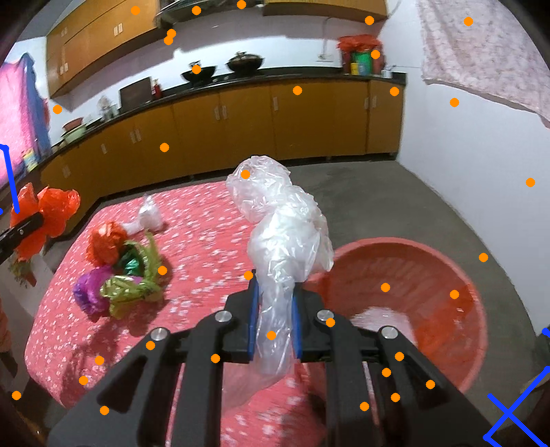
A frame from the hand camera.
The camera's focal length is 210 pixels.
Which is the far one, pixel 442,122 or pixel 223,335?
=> Pixel 442,122.
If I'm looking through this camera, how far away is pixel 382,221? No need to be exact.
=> 111 cm.
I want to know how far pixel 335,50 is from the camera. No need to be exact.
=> 150 cm.
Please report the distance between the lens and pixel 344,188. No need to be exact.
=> 141 cm.
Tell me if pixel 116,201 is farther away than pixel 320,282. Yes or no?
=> Yes.
